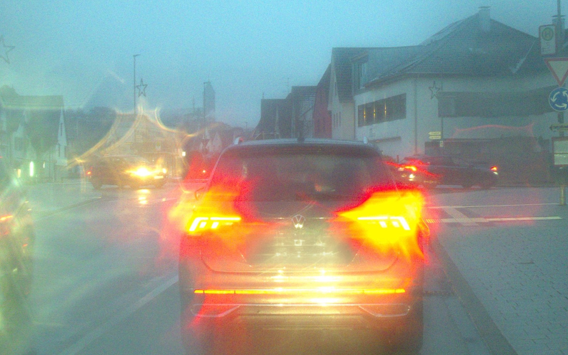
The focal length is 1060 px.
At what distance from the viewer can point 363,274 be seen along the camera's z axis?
717 cm

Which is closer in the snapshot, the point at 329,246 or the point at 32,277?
the point at 329,246

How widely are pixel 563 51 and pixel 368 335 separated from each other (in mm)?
20685

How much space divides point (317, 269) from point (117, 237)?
12.1 metres

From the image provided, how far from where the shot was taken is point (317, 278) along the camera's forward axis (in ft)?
23.6

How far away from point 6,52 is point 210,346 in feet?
131

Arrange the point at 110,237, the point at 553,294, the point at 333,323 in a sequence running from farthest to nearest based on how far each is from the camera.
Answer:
the point at 110,237 > the point at 553,294 > the point at 333,323

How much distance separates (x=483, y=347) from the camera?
857 cm

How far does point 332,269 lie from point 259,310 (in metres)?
0.56

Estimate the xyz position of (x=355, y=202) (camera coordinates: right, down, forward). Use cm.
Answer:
(48, 17, 723)

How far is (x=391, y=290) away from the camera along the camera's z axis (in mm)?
7171

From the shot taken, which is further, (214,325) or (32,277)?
(32,277)

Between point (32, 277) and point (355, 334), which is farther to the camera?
point (32, 277)

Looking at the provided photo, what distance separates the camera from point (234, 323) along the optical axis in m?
7.17

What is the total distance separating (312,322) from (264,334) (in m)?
0.33

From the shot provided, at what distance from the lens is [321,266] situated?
721cm

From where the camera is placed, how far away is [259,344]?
7.10 m

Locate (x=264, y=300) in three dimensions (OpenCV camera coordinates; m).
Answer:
(-0.13, 0.82, 7.10)

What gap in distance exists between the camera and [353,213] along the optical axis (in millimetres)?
7253

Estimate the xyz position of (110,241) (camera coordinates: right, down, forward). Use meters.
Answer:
(-3.05, 1.12, 18.70)

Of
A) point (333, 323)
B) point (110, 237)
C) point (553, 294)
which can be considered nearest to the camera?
point (333, 323)

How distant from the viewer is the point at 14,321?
32.5 ft

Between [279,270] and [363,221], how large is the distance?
0.66 metres
